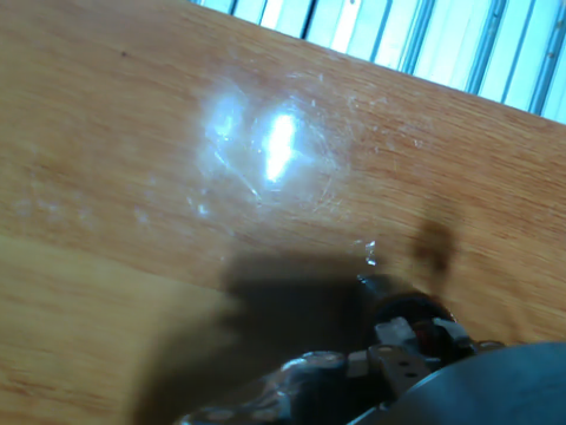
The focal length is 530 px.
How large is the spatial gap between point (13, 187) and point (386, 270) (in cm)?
23.0

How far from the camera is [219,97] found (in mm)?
333

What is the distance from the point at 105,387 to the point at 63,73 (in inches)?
7.45

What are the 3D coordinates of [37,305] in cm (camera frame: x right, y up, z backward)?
(-14.5, -5.5, -33.1)

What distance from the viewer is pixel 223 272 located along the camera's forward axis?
0.34 m

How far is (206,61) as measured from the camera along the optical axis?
332 millimetres

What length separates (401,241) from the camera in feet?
1.11

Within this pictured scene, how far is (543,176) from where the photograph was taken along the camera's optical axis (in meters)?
0.34

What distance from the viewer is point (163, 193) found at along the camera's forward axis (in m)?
0.33

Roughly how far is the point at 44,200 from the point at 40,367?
0.327 feet

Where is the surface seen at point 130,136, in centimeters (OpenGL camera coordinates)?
(-9.2, 4.6, -33.2)

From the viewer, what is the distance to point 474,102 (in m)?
0.34

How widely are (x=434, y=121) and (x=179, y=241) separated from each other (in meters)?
0.18

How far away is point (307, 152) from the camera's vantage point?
0.34 m

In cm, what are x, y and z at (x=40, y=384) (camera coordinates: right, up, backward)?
(-14.4, -10.2, -33.2)

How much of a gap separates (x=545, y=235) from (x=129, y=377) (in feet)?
0.92

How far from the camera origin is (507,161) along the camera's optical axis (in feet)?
1.11

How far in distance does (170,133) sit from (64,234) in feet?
0.28
